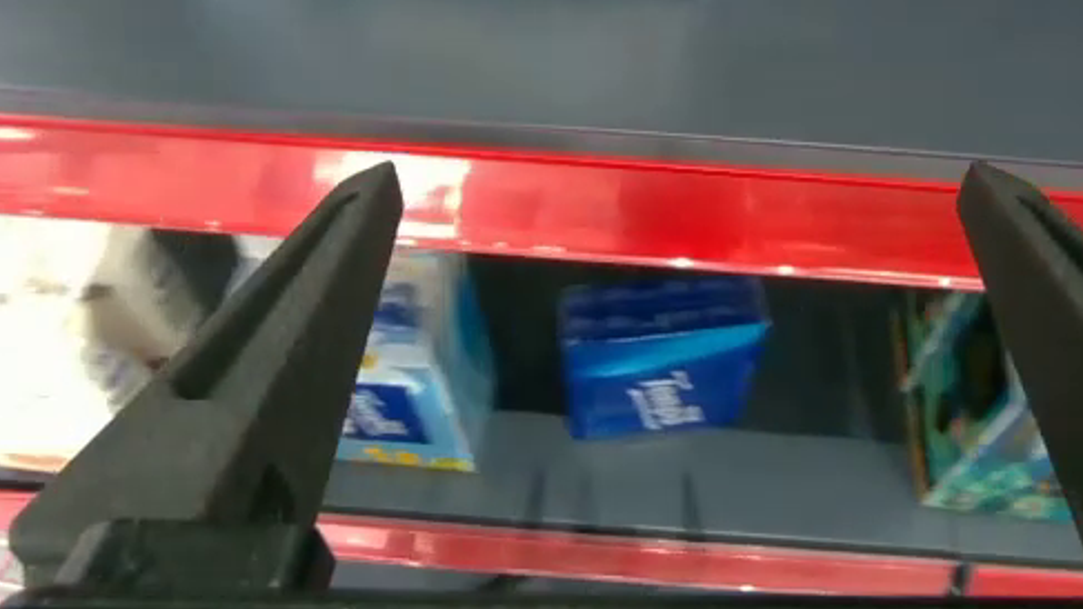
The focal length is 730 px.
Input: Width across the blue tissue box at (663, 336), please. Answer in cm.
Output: ~12.9 centimetres
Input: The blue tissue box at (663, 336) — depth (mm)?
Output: ~471 millimetres
